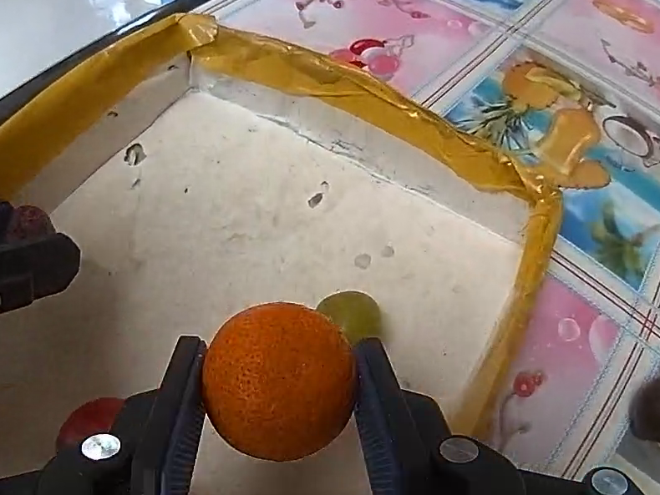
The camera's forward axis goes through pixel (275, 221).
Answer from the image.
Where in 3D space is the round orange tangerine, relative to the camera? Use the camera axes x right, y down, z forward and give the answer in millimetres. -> [2, 32, 97]
